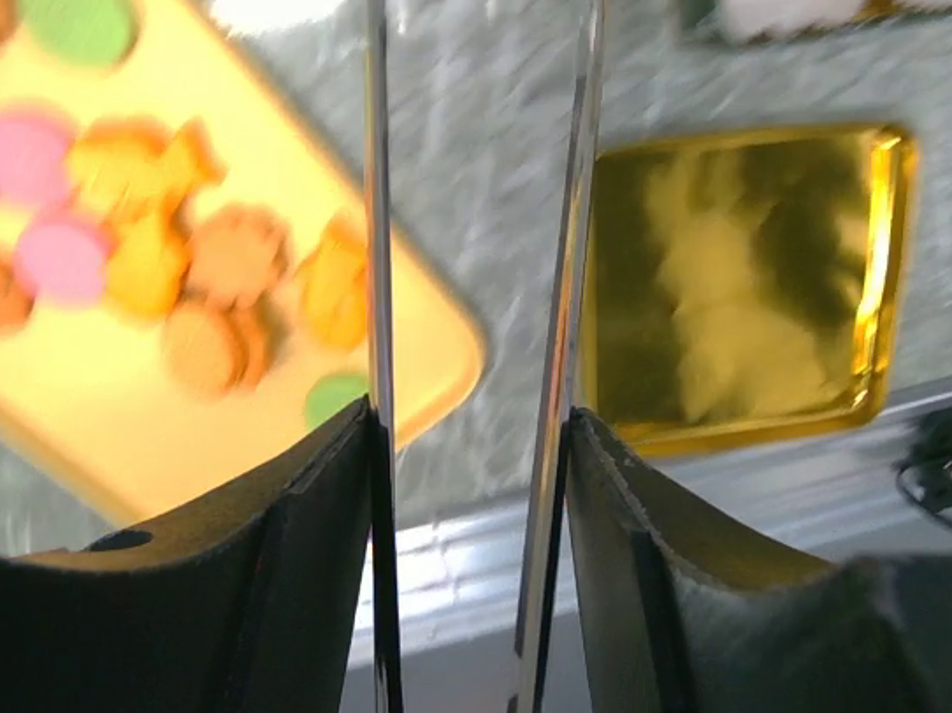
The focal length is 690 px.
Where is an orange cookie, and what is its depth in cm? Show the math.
Location: (239, 262)
Opposite edges: (236, 206), (236, 306)
Span in pixels = 306 - 206 = 100 px
Actual span ≈ 4.8 cm
Depth = focal length * actual span / span in pixels = 690 * 4.8 / 100 = 33.1 cm
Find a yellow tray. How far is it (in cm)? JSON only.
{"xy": [78, 392], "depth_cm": 35.2}
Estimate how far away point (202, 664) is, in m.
0.063
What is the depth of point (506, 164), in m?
0.338
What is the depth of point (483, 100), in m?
0.326
